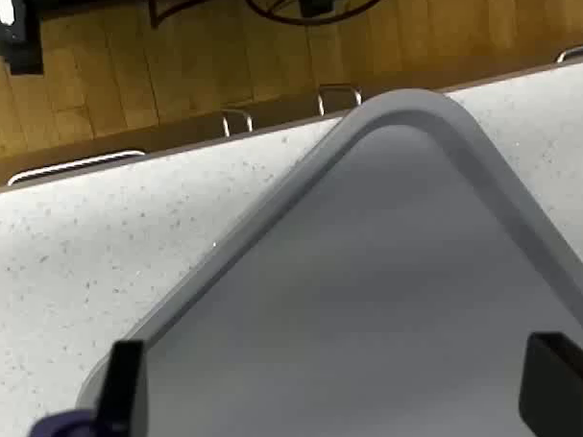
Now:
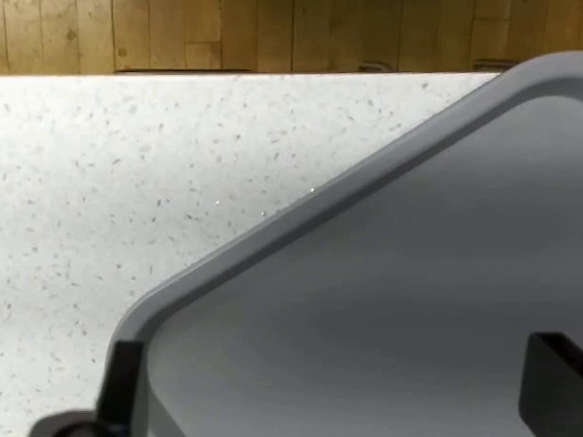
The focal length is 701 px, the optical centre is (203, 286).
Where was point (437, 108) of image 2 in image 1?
[299, 155]
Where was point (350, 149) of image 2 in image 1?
[237, 204]
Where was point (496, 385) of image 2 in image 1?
[402, 366]
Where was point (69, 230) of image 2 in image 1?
[15, 327]
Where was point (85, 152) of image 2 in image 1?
[14, 258]
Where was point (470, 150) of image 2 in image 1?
[333, 183]
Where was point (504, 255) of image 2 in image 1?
[381, 260]
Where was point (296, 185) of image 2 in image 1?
[200, 243]
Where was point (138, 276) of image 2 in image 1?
[85, 352]
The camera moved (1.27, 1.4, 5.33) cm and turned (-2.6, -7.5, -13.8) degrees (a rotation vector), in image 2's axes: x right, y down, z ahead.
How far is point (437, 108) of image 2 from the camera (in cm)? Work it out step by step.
Same point in image 1: (299, 155)
Lens distortion: small
Without the rotation = (299, 155) rotated by (2.6, 7.5, 13.8) degrees = (429, 157)
Shift in y = 157 - 108 = 49 px
Pixels from centre = 157 - 286 = -129 px
Depth = (focal length * move down - pixels from centre * move ahead) / shift = (701 * 1.4 - (-129) * 5.33) / 49 = (981.4 - (-687.57)) / 49 = 1668.97 / 49 = 34.1 cm
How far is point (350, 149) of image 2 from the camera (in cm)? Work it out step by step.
Same point in image 1: (237, 204)
Lens distortion: small
Without the rotation = (237, 204) rotated by (2.6, 7.5, 13.8) degrees = (353, 192)
Shift in y = 192 - 149 = 43 px
Pixels from centre = 192 - 286 = -94 px
Depth = (focal length * move down - pixels from centre * move ahead) / shift = (701 * 1.4 - (-94) * 5.33) / 43 = (981.4 - (-501.02)) / 43 = 1482.42 / 43 = 34.5 cm
